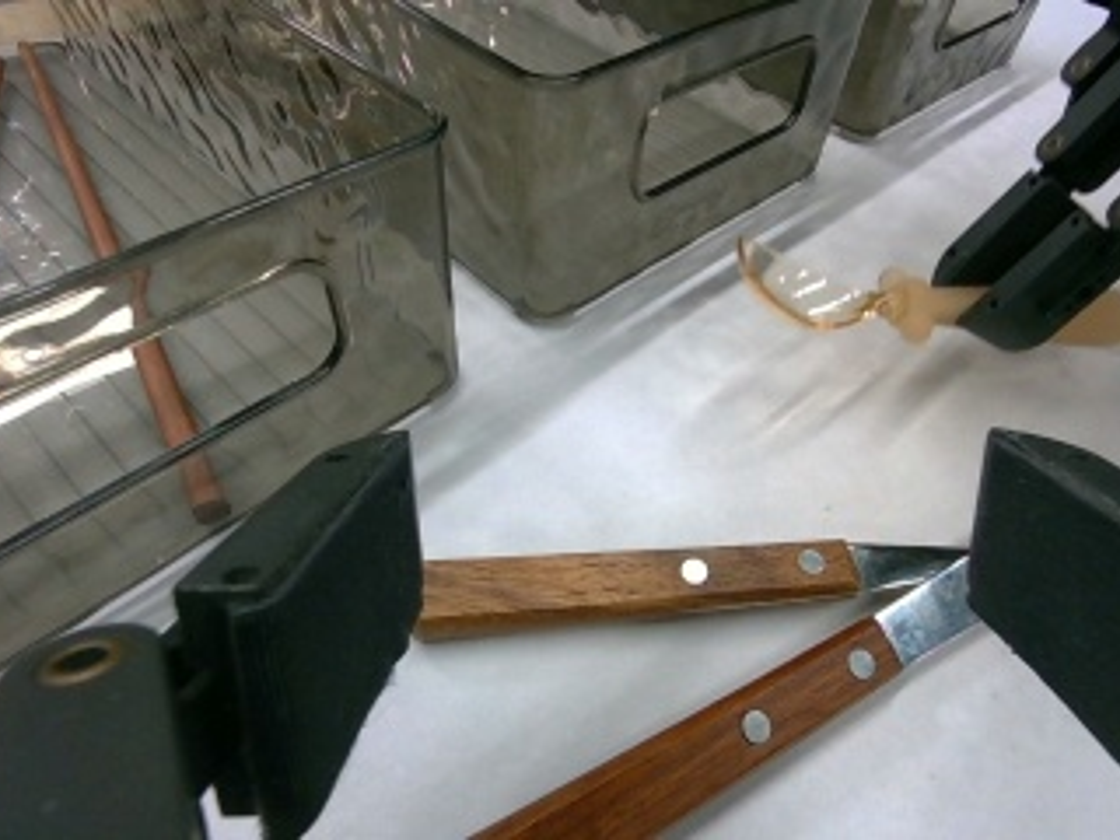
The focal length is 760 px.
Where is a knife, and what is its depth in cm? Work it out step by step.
Location: (495, 593)
Endpoints: (688, 549), (692, 609)
Apparent size = sqrt((692 - 688)**2 + (609 - 549)**2) = 60 px
Real size ~ 1.3 cm
Depth = focal length * real size / apparent size = 760 * 1.3 / 60 = 16.5 cm
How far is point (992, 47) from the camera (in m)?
0.362
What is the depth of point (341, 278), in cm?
15.4
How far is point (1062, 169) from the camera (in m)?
0.209
